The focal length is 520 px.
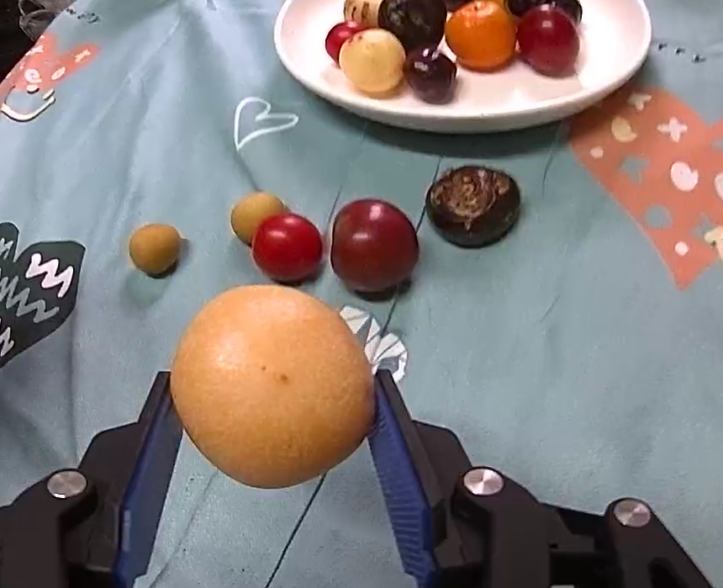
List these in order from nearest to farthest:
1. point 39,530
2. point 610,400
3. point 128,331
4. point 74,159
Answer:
point 39,530
point 610,400
point 128,331
point 74,159

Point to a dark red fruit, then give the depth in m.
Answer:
[375,243], 0.210 m

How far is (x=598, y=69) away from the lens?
26.9cm

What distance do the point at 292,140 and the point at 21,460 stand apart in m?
0.234

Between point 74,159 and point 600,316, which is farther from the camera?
point 74,159

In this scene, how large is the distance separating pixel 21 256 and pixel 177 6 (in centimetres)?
32.7

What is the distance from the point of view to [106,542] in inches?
2.61

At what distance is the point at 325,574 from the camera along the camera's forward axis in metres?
0.168

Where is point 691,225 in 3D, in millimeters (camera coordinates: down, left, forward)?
(-29, -163, 214)

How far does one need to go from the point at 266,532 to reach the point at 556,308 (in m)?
0.147

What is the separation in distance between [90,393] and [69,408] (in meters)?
0.014

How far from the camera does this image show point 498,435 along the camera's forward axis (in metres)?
0.187

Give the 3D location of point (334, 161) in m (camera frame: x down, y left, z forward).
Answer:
(-0.072, 0.014, 0.277)

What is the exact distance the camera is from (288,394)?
0.097m

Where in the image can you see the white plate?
(537, 101)

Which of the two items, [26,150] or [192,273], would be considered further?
[26,150]

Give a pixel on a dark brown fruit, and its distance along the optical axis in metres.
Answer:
(473, 205), 0.221 metres

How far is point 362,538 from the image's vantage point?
17.4 cm

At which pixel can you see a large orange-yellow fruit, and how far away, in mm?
(277, 362), 98 mm

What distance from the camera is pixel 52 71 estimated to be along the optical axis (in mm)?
431

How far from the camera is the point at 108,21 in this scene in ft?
1.550
